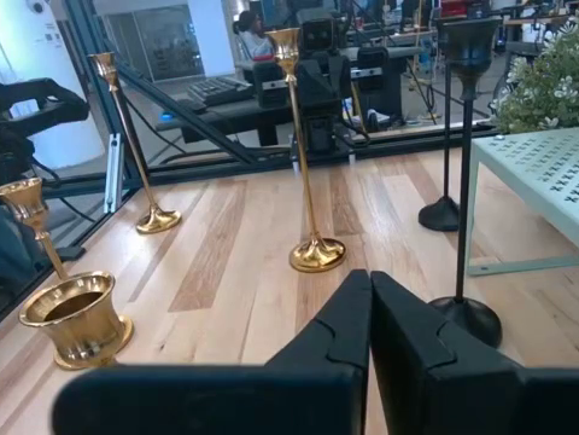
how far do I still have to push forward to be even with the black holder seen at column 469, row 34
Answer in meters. Around 0.142 m to go.
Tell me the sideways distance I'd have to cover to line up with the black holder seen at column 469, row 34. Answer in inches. 2.6 in right to line up with the black holder seen at column 469, row 34.
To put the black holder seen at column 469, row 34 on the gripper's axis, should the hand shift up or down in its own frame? In the gripper's own frame, pointing straight at the black holder seen at column 469, row 34 requires the gripper to move up.
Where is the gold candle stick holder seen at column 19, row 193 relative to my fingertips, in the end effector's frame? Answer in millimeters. In the gripper frame, the offset from the fingertips to the gold candle stick holder seen at column 19, row 193 is 241 mm left, 28 mm down and 180 mm forward.
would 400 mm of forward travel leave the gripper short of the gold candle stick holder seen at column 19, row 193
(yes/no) No
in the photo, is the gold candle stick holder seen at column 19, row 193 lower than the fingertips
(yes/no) No.
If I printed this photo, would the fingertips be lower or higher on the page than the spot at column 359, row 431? The fingertips are higher in the photo.
